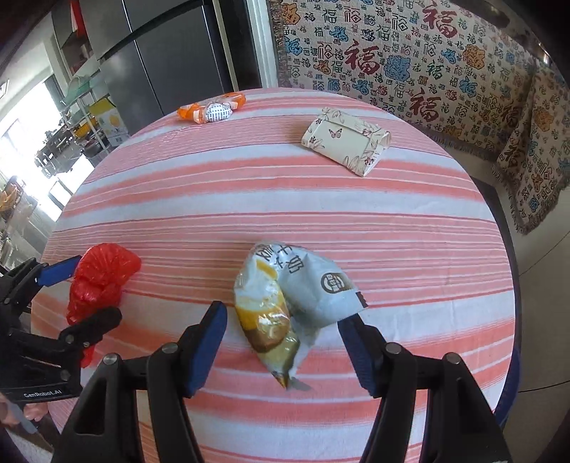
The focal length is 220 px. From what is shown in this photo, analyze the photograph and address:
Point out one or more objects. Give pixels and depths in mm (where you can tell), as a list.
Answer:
- patterned cloth [410, 53]
- folded butterfly-patterned paper box [346, 142]: 185 mm

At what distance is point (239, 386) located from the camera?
0.353ft

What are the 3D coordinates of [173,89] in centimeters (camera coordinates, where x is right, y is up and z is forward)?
(-45.7, 65.7, 66.8)

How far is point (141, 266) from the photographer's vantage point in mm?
159

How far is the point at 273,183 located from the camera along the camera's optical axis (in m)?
0.19

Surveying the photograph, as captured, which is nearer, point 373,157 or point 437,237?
point 437,237

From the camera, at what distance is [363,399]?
9.9 centimetres

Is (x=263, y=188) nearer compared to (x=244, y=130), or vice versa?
(x=263, y=188)

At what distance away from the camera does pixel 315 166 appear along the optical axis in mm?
199

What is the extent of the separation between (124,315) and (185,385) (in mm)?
119

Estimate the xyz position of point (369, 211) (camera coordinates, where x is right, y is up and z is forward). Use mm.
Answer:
(72, 27, 166)

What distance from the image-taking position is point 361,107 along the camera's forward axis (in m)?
0.27

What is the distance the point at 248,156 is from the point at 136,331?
0.20 meters

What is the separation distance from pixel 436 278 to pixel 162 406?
17.6cm

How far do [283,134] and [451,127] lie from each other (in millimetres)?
698

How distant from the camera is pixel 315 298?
0.10 m

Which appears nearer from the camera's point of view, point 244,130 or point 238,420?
point 238,420

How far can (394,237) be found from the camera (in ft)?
0.50
